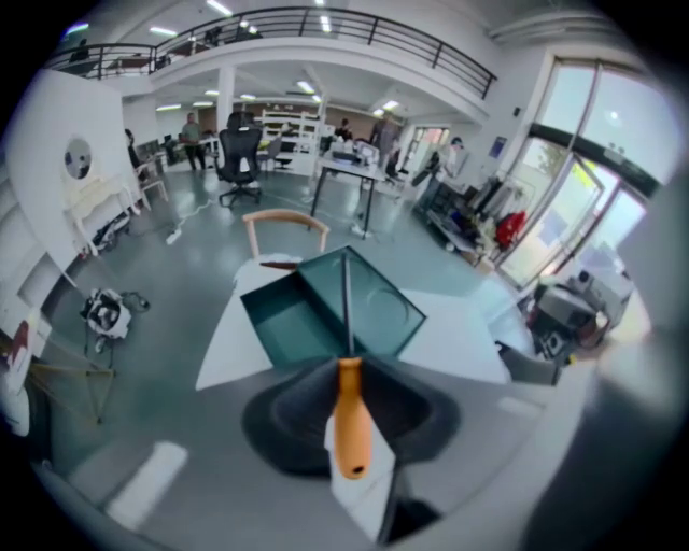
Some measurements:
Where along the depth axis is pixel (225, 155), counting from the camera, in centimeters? 130.0 cm.
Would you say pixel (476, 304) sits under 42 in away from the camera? No.
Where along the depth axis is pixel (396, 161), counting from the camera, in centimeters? 484.6 cm.
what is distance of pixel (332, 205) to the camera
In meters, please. 2.387 m.
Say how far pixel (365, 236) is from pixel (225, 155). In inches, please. 73.2 in.
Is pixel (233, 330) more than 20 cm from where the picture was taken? Yes.
